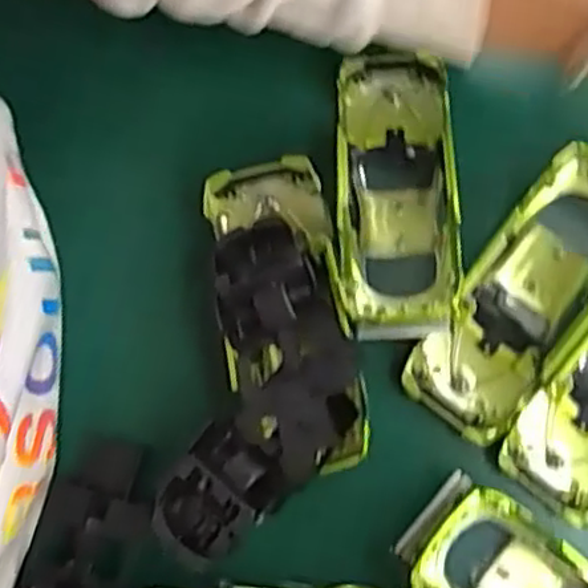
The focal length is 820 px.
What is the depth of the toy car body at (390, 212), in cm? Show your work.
Opposite edges: (397, 52), (397, 339)
Physical size ≈ 13.2 cm
Apparent size = 339 - 52 = 287 px
Depth = focal length · physical size / apparent size = 820 · 13.2 / 287 = 37.7 cm
